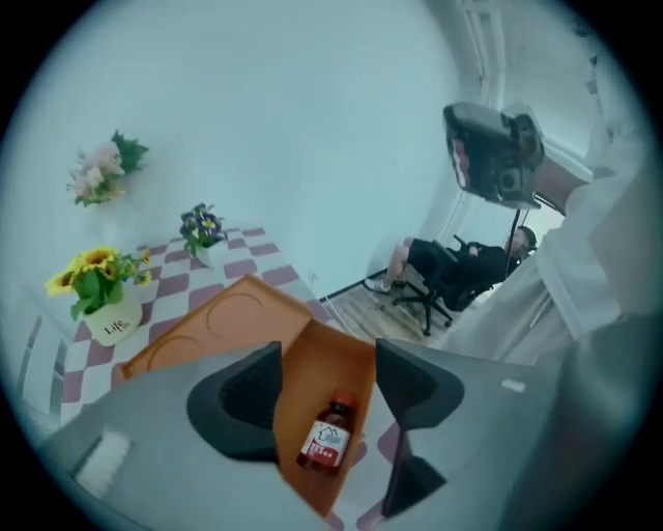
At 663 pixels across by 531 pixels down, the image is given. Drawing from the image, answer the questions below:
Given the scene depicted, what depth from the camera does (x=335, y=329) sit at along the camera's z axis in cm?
21.9

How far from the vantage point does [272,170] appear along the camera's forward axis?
53.8 centimetres

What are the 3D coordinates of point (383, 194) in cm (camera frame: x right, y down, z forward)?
(34.5, -46.6, 95.4)

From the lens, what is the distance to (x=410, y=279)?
152.0 cm

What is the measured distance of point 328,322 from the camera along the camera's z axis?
29.0cm

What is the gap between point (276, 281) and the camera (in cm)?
35.8

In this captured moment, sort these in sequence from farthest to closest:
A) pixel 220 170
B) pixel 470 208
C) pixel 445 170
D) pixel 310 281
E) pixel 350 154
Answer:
1. pixel 470 208
2. pixel 445 170
3. pixel 310 281
4. pixel 350 154
5. pixel 220 170

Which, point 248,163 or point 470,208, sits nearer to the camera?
point 248,163

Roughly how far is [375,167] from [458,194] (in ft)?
4.672

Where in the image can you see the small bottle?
[327,440]

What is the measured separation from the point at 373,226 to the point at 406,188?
40.8cm

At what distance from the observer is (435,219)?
5.068 feet

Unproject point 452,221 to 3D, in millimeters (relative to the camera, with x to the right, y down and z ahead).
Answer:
(1471, -532, 1598)

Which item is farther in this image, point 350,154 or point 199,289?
point 350,154

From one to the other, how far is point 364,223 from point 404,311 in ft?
2.955

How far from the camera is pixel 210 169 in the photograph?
403 millimetres

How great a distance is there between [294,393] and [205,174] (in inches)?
25.68

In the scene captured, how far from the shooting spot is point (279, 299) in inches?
9.00

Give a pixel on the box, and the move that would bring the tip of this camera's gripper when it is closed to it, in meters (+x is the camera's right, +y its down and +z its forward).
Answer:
[303, 386], offset (-0.049, 0.122, 0.081)
